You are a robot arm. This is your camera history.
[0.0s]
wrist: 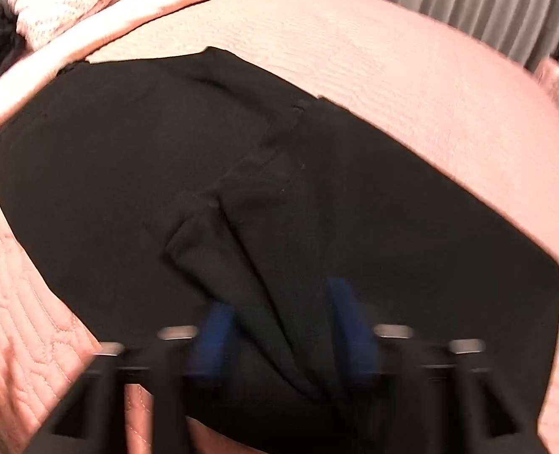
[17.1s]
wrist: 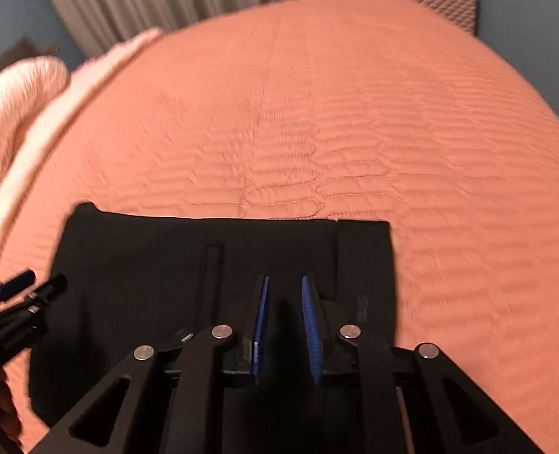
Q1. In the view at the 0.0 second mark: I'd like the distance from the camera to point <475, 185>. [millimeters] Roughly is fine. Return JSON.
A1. {"result_mm": 157}

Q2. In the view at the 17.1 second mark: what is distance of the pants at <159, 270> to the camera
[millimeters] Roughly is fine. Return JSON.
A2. {"result_mm": 191}

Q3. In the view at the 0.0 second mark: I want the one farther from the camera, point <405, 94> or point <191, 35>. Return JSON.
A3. {"result": "point <191, 35>"}

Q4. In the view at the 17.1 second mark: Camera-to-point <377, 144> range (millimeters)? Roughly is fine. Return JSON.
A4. {"result_mm": 217}

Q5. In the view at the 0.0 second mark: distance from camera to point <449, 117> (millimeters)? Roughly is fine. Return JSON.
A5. {"result_mm": 204}

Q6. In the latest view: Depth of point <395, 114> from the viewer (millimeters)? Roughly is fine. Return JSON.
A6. {"result_mm": 235}

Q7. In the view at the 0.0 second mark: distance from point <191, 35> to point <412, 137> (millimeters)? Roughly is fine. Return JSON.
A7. {"result_mm": 317}

